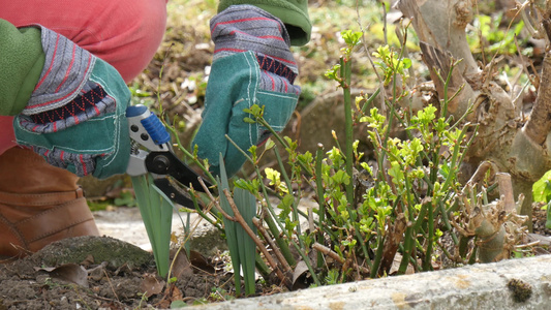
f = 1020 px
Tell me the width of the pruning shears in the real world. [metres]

0.06 m

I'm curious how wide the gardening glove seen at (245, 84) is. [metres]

0.12 m

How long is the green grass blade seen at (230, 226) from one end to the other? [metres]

0.16 m

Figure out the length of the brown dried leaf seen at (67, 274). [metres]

0.07 m

